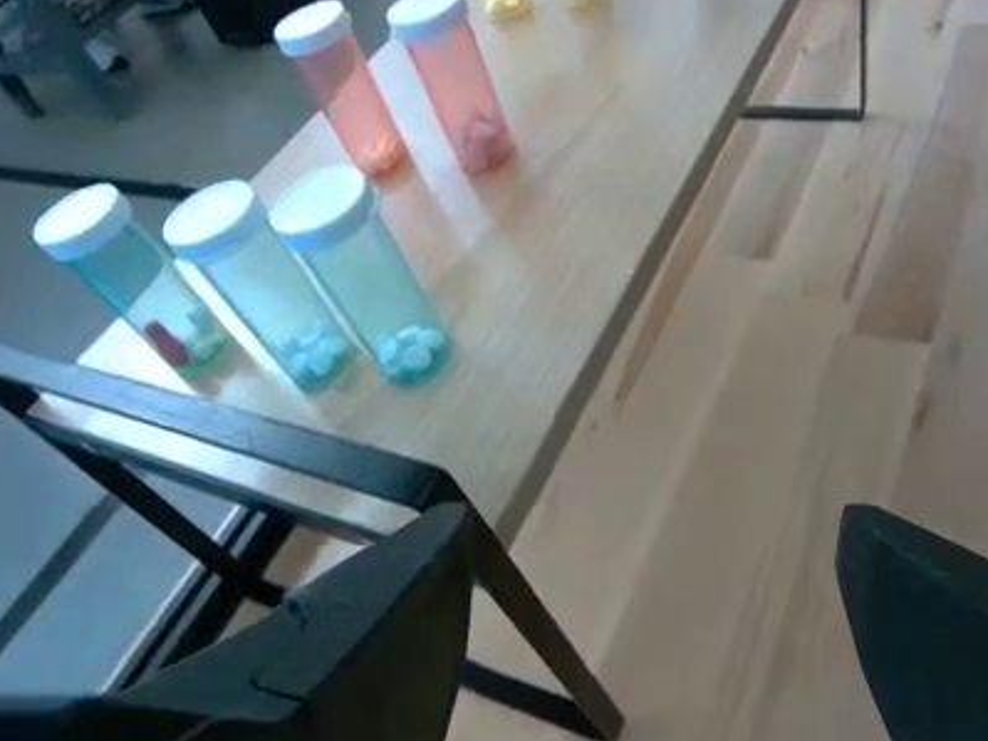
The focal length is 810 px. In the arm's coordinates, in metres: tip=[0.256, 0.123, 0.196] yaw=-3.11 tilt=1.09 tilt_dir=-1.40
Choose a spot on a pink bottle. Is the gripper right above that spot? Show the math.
Pink bottle: pixel (427, 16)
Going straight down, the gripper lands: below the image
Error right in the image: about -0.067 m
Error up in the image: about 0.201 m
Image right, in the arm's axes = (cos(yaw), sin(yaw)) = (cos(-3.11), sin(-3.11)) = (-1.000, -0.032)
Image up, in the arm's axes = (-sin(yaw), cos(yaw)) = (0.032, -1.000)
Move = error right * image right + error up * image up = -0.067 * (-1.000, -0.032) + 0.201 * (0.032, -1.000) = (0.073, -0.199) m
Target = tip + move = (0.256, 0.123) + (0.073, -0.199) = (0.329, -0.076) m
Distance to move = sqrt(0.073^2 + (-0.199)^2) = 0.212 m
Lined up (within 0.02 m)? 0.212 >= 0.02, so no
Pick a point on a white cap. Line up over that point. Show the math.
White cap: pixel (85, 219)
Going straight down, the gripper lands: below the image
Error right in the image: about -0.163 m
Error up in the image: about 0.131 m
Image right, in the arm's axes = (cos(yaw), sin(yaw)) = (cos(-3.11), sin(-3.11)) = (-1.000, -0.032)
Image up, in the arm's axes = (-sin(yaw), cos(yaw)) = (0.032, -1.000)
Move = error right * image right + error up * image up = -0.163 * (-1.000, -0.032) + 0.131 * (0.032, -1.000) = (0.167, -0.126) m
Target = tip + move = (0.256, 0.123) + (0.167, -0.126) = (0.423, -0.003) m
Distance to move = sqrt(0.167^2 + (-0.126)^2) = 0.209 m
Lined up already (within 0.02 m)? 0.209 >= 0.02, so no
